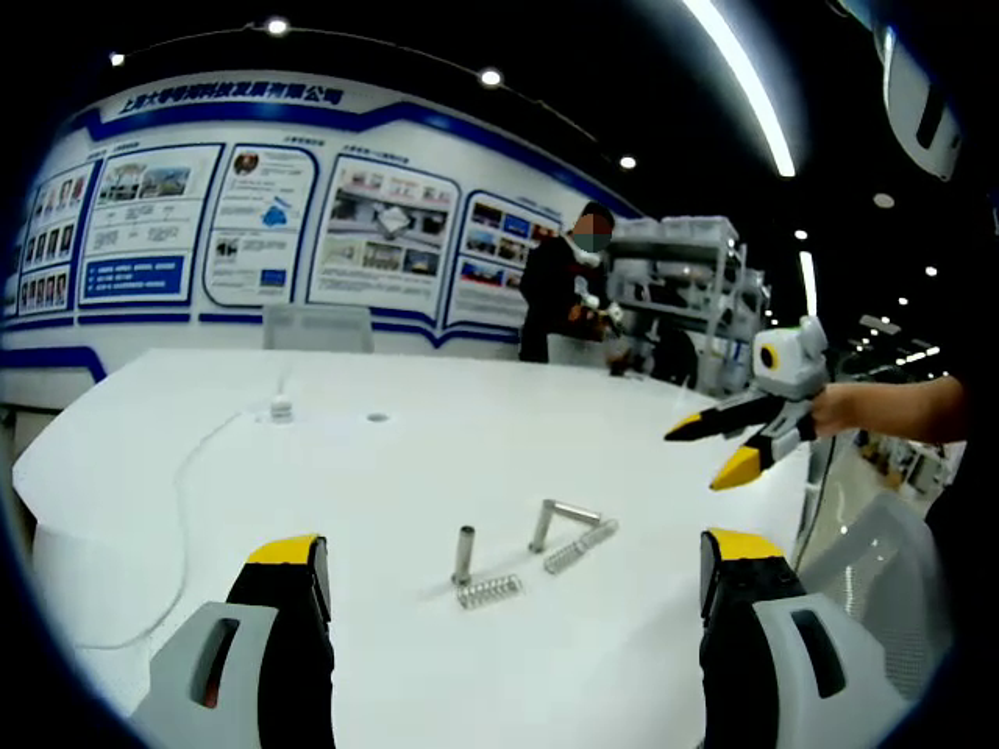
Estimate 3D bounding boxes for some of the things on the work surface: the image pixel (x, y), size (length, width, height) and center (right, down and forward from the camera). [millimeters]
1. silver metal pin: [461, 576]; [13, 9, 55]; [-28, 143, 227] mm

